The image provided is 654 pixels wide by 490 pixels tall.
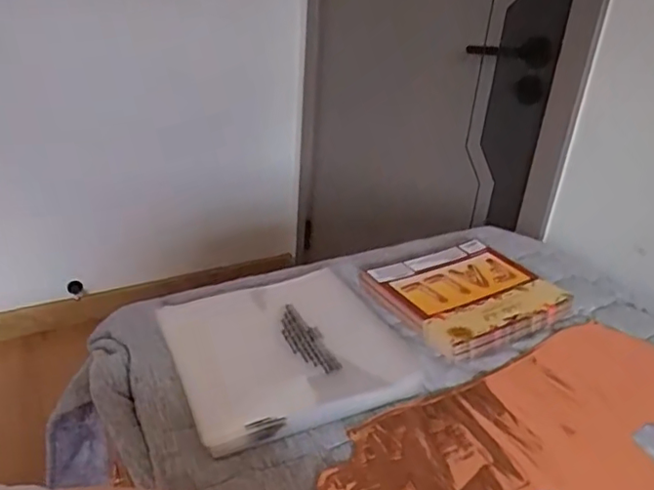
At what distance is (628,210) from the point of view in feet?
3.21

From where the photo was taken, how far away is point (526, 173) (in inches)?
43.04

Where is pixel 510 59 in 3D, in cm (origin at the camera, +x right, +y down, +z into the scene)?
(35.5, -36.0, 110.8)

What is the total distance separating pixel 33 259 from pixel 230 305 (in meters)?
1.09

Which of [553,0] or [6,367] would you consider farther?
[6,367]

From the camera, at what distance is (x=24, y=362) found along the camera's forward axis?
60.67 inches

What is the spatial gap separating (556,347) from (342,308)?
23.3 cm

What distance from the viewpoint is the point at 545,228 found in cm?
107.6

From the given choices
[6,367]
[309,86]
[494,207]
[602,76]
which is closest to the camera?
[602,76]

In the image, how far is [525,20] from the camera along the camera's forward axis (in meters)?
1.07

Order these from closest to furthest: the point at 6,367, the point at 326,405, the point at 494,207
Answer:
the point at 326,405 < the point at 494,207 < the point at 6,367

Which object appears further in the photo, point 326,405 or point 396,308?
point 396,308

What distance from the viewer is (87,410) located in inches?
24.92

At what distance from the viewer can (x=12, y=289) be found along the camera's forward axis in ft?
4.99

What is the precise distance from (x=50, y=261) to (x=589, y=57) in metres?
1.37

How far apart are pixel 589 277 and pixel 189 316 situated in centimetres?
53.5

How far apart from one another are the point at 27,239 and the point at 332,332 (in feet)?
3.79

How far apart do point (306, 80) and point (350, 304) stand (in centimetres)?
155.9

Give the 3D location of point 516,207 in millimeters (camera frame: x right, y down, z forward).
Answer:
(376, -74, 1132)

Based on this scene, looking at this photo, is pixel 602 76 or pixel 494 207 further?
pixel 494 207

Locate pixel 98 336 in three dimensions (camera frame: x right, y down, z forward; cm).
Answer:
(-25.2, 10.0, 62.9)

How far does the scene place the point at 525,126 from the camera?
108.1cm

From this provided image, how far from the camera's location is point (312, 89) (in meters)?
2.09
